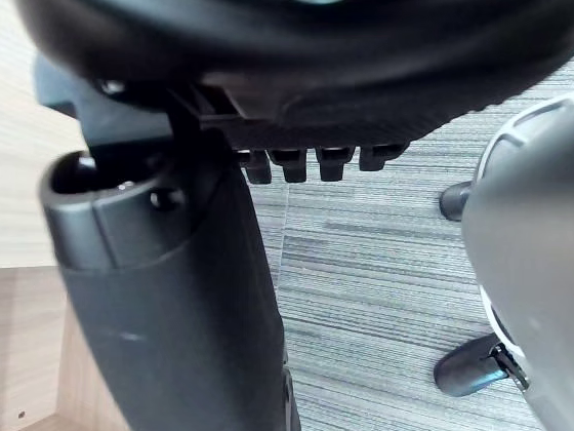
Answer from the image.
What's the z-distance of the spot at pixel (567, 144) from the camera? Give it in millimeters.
143 millimeters
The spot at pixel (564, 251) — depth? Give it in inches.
5.1 inches
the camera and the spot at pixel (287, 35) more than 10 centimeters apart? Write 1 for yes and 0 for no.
0
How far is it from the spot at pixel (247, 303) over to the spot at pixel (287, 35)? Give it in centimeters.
5.1 centimeters
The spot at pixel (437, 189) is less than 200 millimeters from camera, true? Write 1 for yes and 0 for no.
0
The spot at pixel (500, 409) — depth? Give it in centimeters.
48.3 centimeters
